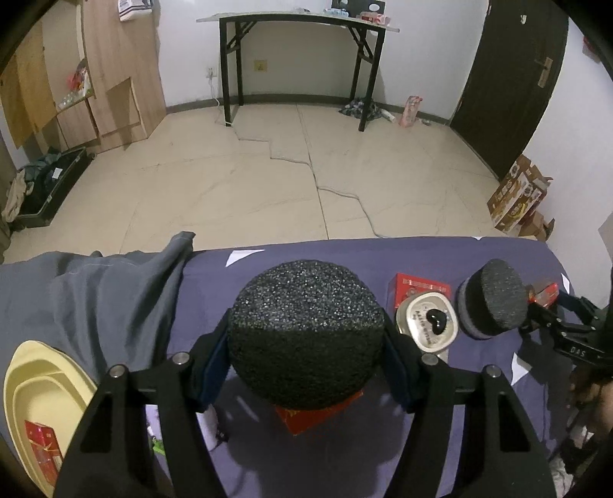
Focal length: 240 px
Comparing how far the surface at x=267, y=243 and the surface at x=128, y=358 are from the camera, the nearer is the surface at x=128, y=358.
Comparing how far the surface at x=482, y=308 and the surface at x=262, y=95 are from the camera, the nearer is the surface at x=482, y=308.
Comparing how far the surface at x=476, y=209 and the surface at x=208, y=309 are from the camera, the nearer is the surface at x=208, y=309.
